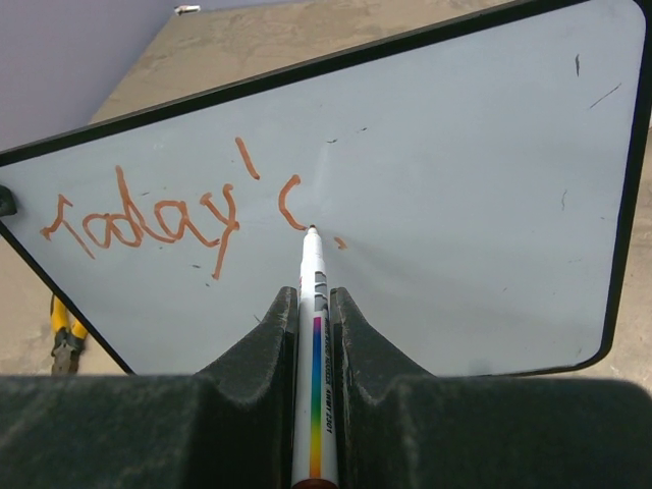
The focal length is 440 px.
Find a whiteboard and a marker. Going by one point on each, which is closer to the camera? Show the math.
Whiteboard: pixel (445, 143), depth ~ 17.8 cm
Marker: pixel (316, 466), depth ~ 8.3 cm
Comparison: 8.3 < 17.8
Closer: marker
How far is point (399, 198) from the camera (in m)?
0.196
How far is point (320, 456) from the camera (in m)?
0.085
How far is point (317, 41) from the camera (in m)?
0.564
